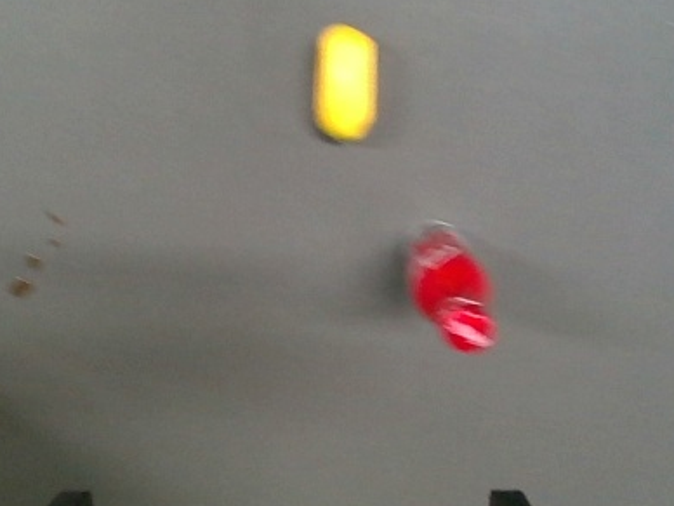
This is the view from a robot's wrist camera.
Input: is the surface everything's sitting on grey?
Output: Yes, it's grey.
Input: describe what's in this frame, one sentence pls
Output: A blurry view of a plain grey surface with a yellow rounded block-like object, a shiny red object, and a few small brown marks on the left.
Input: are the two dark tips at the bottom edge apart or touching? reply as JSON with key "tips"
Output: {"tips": "apart"}
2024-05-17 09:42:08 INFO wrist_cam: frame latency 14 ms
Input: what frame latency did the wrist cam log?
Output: The wrist cam logged a frame latency of 14 ms.
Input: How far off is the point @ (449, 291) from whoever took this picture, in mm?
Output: 422 mm
